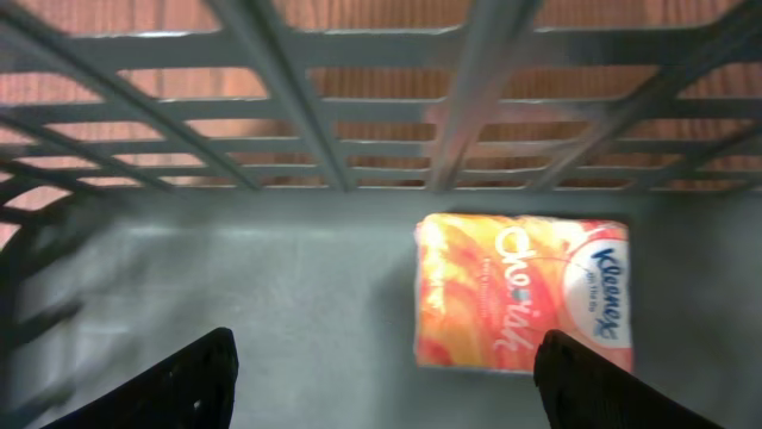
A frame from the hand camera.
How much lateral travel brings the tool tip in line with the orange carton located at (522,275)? Just about 4.6 cm right.
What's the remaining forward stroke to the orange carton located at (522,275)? Approx. 3.4 cm.
